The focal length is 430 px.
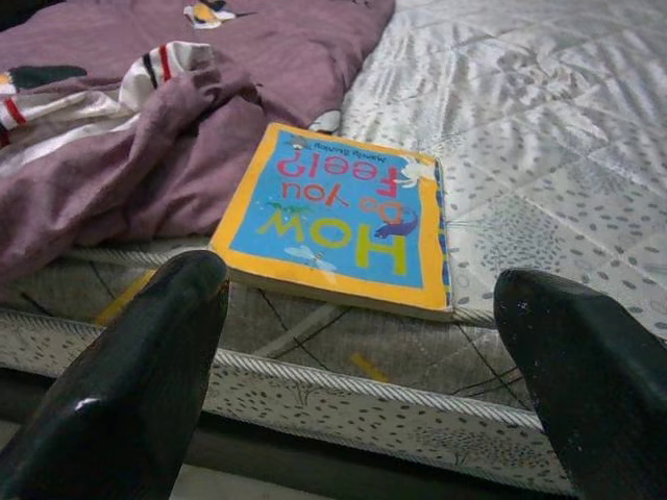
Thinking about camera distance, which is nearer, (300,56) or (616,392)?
(616,392)

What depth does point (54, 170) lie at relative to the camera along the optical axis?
11.46 inches

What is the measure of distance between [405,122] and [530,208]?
175 millimetres

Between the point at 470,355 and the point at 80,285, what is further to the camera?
the point at 80,285

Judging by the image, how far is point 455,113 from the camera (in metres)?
0.476

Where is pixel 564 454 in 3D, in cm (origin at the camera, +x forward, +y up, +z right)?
(7.3, -3.5, 4.0)

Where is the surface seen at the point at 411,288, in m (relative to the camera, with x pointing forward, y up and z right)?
(0.286, -0.025, 0.051)

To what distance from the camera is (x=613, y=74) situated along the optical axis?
1.760 feet

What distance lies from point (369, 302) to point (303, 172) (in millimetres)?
137

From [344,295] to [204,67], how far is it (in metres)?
0.275

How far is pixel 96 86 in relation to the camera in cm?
39.2

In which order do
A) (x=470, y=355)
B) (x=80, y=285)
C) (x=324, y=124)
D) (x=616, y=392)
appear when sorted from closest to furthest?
(x=616, y=392), (x=470, y=355), (x=80, y=285), (x=324, y=124)

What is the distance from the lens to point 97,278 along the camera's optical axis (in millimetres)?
333

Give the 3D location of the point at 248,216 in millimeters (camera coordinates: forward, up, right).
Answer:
(310, 26, -64)

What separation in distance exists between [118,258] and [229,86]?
0.576 ft

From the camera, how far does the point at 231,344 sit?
33.0cm

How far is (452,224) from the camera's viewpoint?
34.9 centimetres

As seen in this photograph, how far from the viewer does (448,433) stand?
1.099 ft

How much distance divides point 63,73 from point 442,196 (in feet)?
1.672

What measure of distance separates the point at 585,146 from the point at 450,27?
36.3cm

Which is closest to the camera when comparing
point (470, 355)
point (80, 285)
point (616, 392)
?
point (616, 392)

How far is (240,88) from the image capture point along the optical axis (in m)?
0.386
